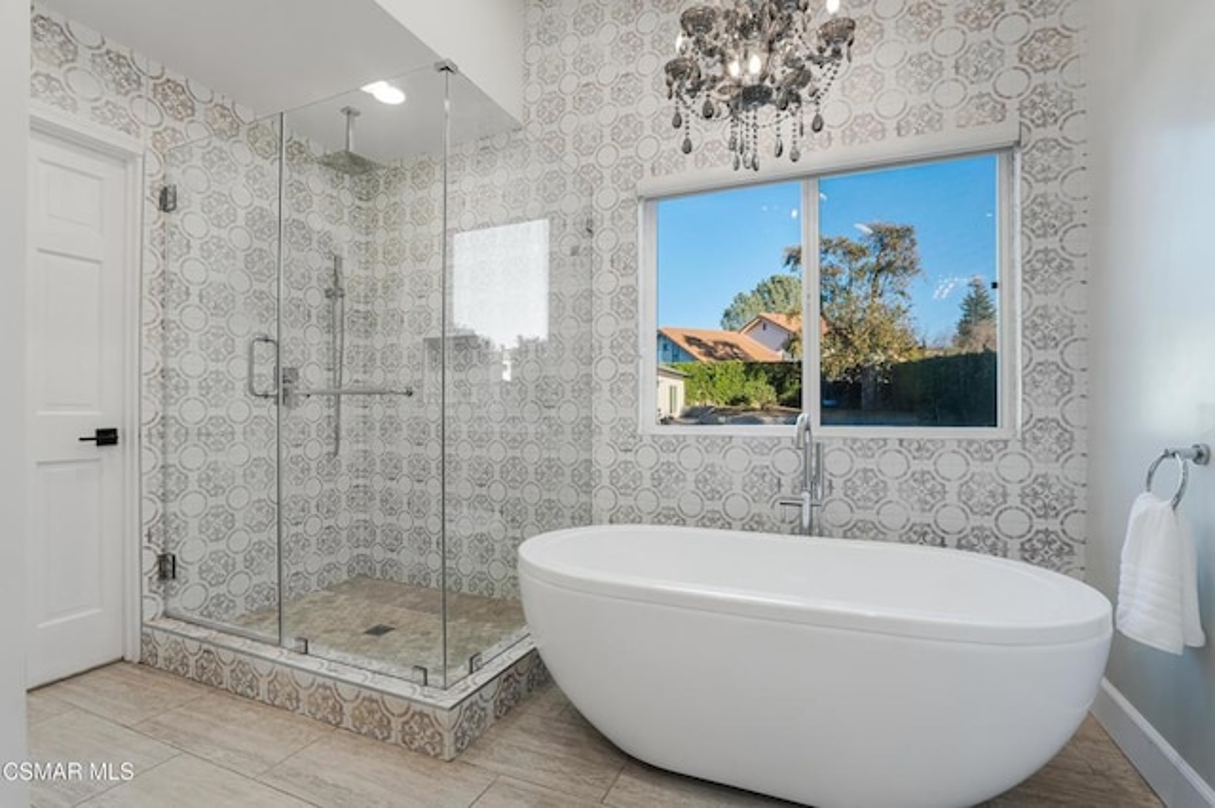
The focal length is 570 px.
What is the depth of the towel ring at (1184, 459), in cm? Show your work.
Edge pixels: (1210, 448), (1170, 503)
True span ~ 17.8 cm
Span in the image = sqrt((1210 - 1170)**2 + (503 - 448)**2) = 68 px
Depth = focal length * true span / span in the image = 570 * 17.8 / 68 = 149.2 cm
